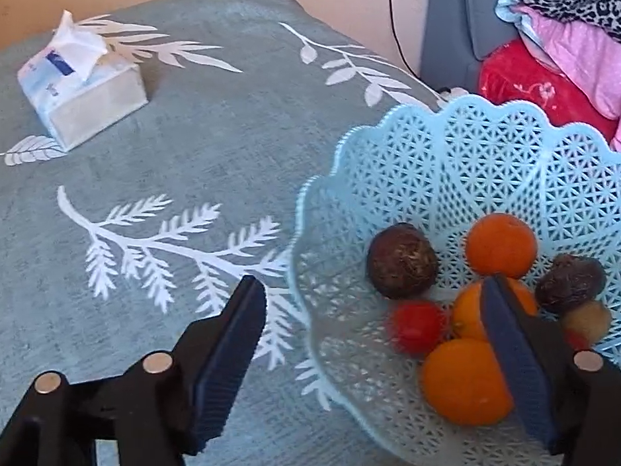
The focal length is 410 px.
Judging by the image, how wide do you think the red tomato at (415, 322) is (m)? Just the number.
0.027

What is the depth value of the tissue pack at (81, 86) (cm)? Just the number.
25.4

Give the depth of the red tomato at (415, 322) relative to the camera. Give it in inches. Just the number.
7.1

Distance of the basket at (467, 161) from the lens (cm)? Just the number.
25.3

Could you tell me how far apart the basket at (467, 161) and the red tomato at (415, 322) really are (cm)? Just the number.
11.4

